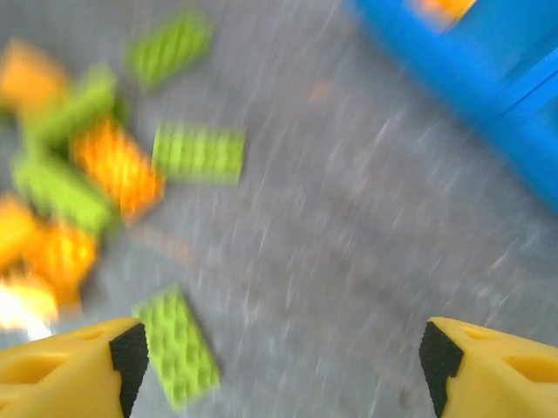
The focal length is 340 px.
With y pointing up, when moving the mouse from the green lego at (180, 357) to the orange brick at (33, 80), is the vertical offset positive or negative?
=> positive
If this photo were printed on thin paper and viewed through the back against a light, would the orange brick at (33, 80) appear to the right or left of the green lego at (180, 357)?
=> right
